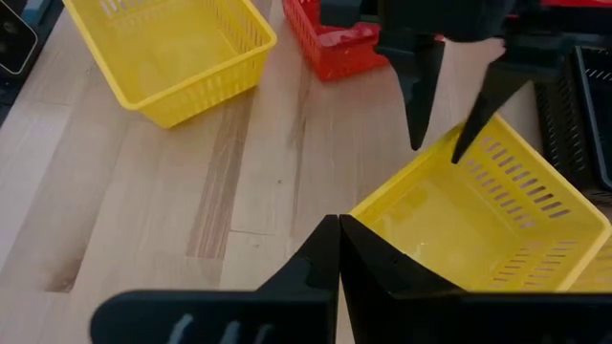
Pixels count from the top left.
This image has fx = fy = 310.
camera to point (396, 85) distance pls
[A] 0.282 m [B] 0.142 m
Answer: A
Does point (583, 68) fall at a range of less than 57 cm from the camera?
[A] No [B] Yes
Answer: B
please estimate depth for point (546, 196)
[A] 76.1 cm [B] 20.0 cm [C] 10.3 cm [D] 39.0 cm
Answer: B
